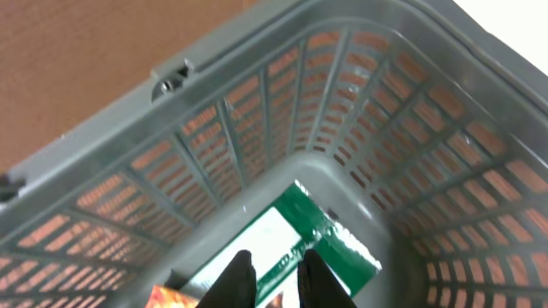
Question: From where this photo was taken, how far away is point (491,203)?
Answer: The depth is 25.1 centimeters.

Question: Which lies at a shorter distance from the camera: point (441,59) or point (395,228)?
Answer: Point (441,59) is nearer.

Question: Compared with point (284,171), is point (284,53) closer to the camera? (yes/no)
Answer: yes

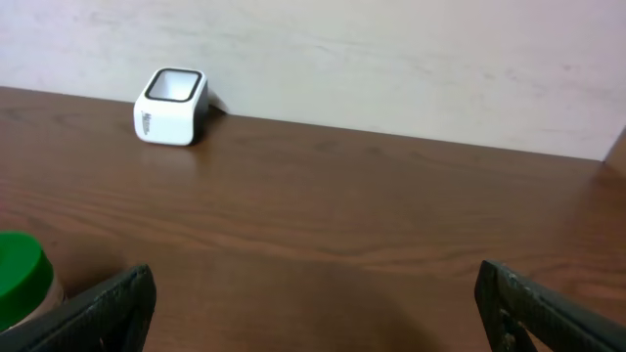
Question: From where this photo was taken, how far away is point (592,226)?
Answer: The depth is 42.5 centimeters.

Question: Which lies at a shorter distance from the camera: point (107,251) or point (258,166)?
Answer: Point (107,251) is nearer.

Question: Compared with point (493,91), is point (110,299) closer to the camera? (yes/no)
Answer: yes

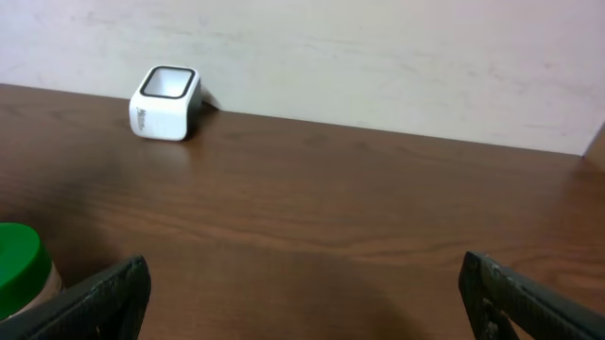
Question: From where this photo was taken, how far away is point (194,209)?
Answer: The depth is 35.6 centimeters.

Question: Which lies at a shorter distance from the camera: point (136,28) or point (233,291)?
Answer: Point (233,291) is nearer.

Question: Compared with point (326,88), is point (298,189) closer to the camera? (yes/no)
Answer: yes

